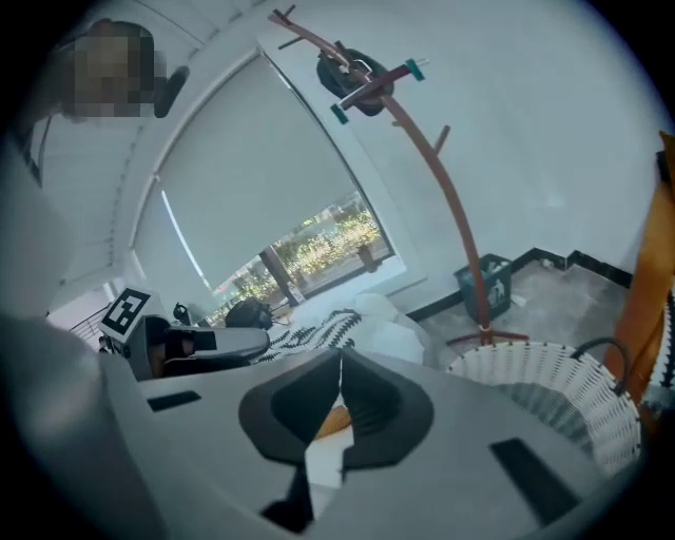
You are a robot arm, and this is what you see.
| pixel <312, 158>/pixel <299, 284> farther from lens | pixel <299, 284> |
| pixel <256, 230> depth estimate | 1090 millimetres |
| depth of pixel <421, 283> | 861 millimetres |
